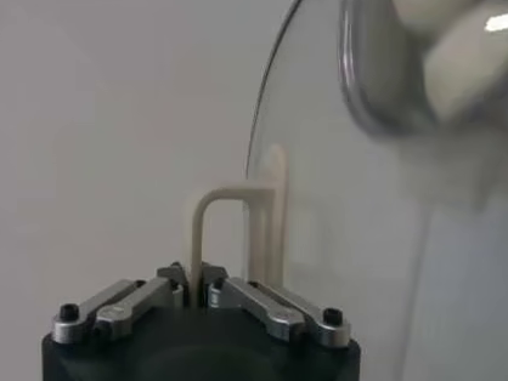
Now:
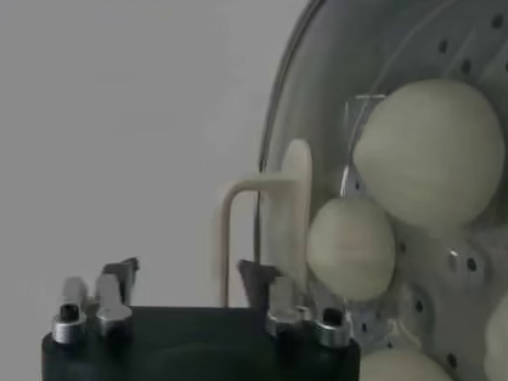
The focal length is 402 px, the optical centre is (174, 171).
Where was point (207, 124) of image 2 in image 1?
out of view
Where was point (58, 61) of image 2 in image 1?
out of view
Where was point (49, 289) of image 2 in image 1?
[132, 115]
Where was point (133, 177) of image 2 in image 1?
[218, 14]
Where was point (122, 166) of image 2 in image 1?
[209, 3]
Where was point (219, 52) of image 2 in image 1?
out of view
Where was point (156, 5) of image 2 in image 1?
out of view
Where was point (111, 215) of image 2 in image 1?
[194, 49]
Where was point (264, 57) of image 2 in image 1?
out of view
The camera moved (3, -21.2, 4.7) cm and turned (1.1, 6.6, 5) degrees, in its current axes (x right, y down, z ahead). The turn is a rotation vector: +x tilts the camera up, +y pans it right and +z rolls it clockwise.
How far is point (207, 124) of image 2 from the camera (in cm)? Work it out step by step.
Same point in image 1: out of view, so can't triangulate
Depth ≈ 49.8 cm
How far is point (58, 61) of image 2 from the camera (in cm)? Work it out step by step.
Same point in image 1: out of view, so can't triangulate
Depth ≈ 48.3 cm
